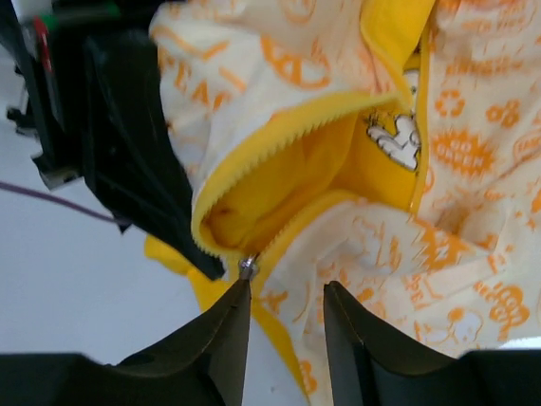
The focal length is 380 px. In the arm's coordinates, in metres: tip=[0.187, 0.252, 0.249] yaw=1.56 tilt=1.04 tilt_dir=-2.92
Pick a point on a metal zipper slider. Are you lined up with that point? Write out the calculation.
Metal zipper slider: at (247, 268)
Spot straight below the gripper: (383, 285)
Offset right in the image: about -0.033 m
Offset up in the image: about 0.009 m
Image right, in the arm's axes = (cos(yaw), sin(yaw)) = (cos(1.56), sin(1.56)) = (0.011, 1.000)
Image up, in the arm's axes = (-sin(yaw), cos(yaw)) = (-1.000, 0.011)
Move = offset right * image right + offset up * image up = -0.033 * (0.011, 1.000) + 0.009 * (-1.000, 0.011) = (-0.009, -0.033) m
Goal = tip + move = (0.187, 0.252) + (-0.009, -0.033) = (0.178, 0.219) m
Distance to move = sqrt((-0.009)^2 + (-0.033)^2) = 0.034 m
Lined up (within 0.02 m)? 0.034 >= 0.02, so no
